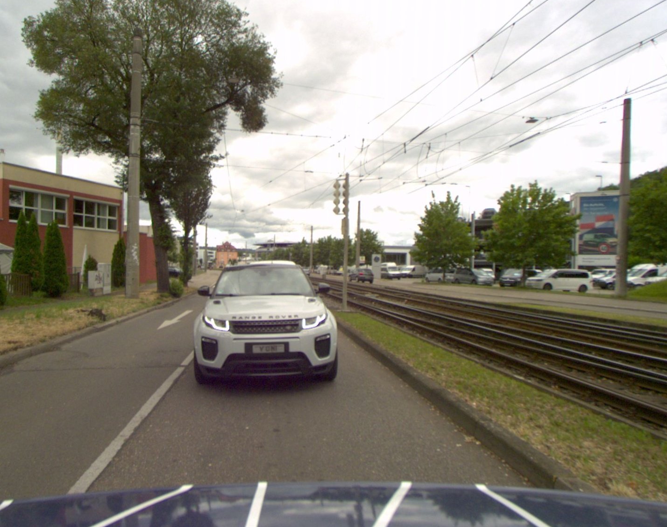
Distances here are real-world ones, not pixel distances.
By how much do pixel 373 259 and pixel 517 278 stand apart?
25.9 metres

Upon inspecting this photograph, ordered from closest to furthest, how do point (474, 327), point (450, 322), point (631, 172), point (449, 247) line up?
point (474, 327)
point (450, 322)
point (631, 172)
point (449, 247)

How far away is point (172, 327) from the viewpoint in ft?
38.3

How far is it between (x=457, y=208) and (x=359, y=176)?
1152 inches

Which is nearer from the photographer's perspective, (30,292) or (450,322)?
(450,322)

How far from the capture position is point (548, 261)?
1359 inches

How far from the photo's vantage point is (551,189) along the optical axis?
3577cm

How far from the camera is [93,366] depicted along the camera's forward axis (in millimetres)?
6821

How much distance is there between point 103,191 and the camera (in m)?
26.8

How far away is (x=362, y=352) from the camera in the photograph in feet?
26.5

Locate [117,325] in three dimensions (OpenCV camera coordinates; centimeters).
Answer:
(-621, 179, 1126)

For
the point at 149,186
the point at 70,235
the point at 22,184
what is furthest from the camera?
the point at 70,235

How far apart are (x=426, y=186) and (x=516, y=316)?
28.5 ft

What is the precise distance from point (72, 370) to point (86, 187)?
23236 millimetres

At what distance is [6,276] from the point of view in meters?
15.8

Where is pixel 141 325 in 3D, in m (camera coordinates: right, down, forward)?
(-5.75, 1.87, 11.88)

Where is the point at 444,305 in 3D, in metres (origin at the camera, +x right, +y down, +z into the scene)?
(4.76, 1.92, 20.17)

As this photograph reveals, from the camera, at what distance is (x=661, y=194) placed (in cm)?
2448

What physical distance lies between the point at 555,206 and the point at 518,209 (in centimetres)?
264

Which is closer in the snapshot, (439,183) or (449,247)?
(439,183)

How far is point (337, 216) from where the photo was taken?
47.1ft

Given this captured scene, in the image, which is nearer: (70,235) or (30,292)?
(30,292)

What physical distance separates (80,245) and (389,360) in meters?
25.0
